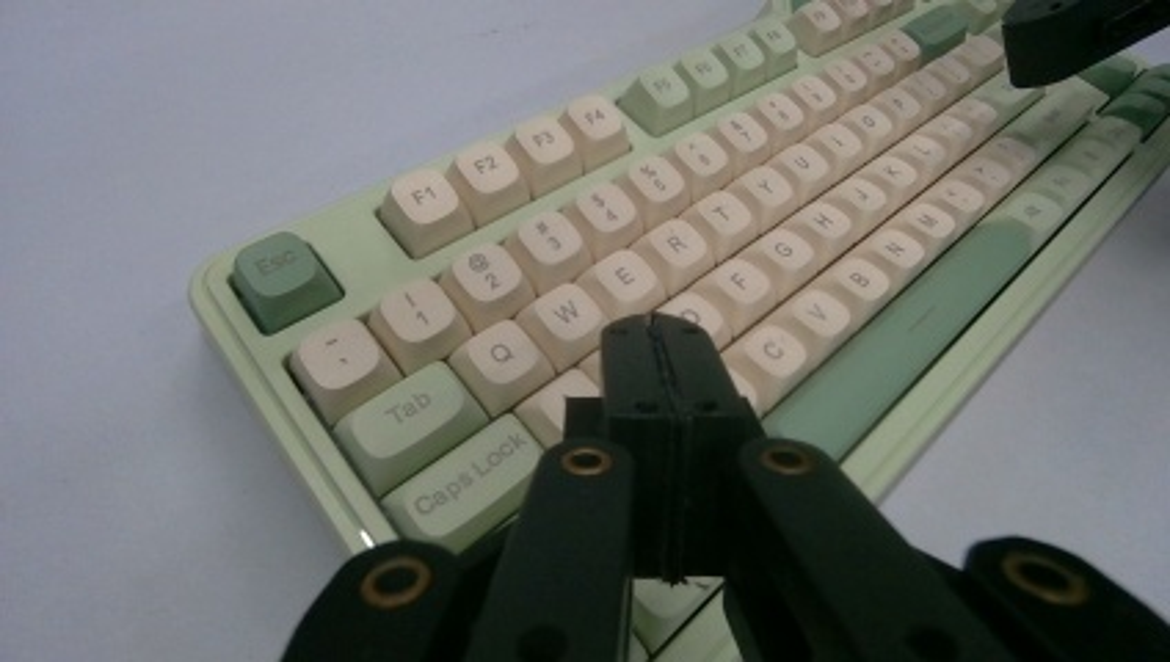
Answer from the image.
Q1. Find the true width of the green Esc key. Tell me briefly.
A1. Looks like 19 mm.

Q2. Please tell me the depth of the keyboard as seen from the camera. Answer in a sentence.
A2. That's 183 mm.

